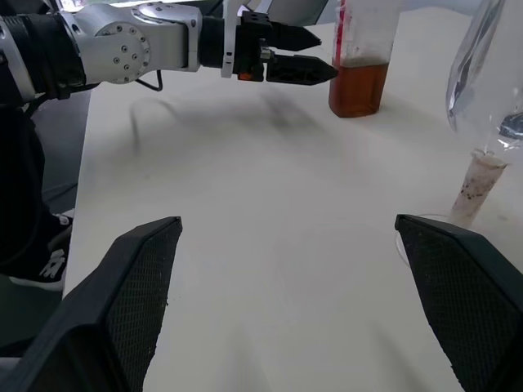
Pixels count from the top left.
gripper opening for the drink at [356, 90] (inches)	2.2
